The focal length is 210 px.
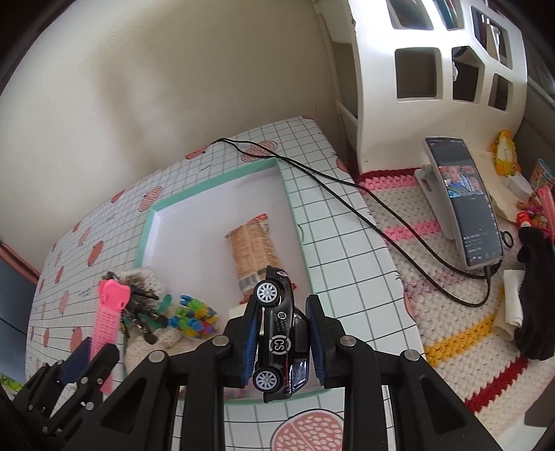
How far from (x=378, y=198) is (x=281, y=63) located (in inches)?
12.88

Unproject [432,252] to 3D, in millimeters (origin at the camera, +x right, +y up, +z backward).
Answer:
(168, -8, -196)

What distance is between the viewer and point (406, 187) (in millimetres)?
260

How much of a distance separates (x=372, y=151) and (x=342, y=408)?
302 millimetres

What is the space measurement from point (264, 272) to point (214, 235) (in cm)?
11.4

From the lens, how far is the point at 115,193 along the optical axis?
0.565m

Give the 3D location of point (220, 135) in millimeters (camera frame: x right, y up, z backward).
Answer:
(-153, 275, -469)

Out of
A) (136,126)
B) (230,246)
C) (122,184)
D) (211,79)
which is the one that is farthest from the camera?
(122,184)

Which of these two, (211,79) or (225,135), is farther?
(225,135)

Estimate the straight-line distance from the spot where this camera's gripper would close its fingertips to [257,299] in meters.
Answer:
0.033

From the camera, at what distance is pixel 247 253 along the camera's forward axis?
225 mm

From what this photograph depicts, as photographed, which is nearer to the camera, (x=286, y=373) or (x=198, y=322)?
(x=286, y=373)

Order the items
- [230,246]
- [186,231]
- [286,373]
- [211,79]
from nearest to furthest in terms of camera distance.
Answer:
1. [286,373]
2. [230,246]
3. [186,231]
4. [211,79]

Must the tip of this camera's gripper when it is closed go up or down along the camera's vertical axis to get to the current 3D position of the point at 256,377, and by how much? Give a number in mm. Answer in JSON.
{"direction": "down", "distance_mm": 24}

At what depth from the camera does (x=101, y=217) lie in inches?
18.25

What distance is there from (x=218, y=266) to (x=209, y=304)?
48 millimetres

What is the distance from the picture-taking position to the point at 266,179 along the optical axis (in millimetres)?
311

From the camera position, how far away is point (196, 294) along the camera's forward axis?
23.7 centimetres

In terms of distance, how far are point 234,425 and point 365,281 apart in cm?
20.3

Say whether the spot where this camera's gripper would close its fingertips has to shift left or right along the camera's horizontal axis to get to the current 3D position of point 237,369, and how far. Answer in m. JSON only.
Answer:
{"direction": "left", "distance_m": 0.017}

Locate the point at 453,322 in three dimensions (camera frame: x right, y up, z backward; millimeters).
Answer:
(179, -80, -157)

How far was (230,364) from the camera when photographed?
0.070 m

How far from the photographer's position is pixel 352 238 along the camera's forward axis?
0.237 metres

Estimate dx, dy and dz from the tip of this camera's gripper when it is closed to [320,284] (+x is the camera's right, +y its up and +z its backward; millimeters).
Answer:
(39, -4, -89)

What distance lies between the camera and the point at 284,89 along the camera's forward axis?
0.363 metres

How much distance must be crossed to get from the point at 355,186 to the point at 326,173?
0.052 metres
